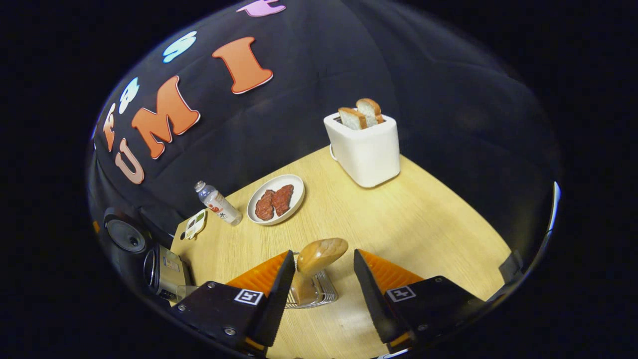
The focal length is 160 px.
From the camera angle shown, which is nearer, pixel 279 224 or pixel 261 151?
pixel 279 224

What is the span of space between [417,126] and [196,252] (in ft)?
3.487

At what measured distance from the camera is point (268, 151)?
618 millimetres

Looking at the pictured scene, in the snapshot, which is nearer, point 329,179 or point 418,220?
point 418,220

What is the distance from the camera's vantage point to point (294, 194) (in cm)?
45.3

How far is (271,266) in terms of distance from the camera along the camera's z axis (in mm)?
111

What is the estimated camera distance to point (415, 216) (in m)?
0.261

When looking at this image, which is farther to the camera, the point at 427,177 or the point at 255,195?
the point at 255,195

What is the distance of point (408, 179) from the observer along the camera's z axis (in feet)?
1.108

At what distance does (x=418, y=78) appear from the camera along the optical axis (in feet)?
1.251

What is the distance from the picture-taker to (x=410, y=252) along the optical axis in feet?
0.699

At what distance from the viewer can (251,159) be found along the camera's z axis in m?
0.615

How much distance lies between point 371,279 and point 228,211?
1.512 ft

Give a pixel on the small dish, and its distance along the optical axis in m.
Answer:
(195, 224), 0.535 m

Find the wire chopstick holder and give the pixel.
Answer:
(314,294)

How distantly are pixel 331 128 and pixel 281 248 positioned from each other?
1.109 ft

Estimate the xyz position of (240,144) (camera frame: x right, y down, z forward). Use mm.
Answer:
(-313, -175, 565)

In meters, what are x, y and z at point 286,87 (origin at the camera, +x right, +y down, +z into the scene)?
(-0.121, -0.402, 0.482)

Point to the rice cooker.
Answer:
(167,271)

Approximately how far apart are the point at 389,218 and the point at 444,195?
138 mm
